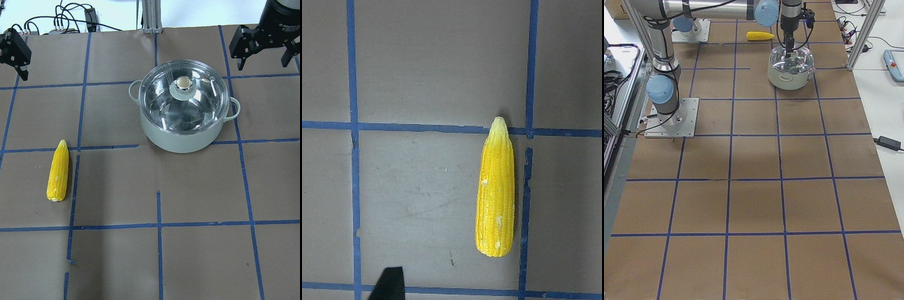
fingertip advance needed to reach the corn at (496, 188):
11.5 inches
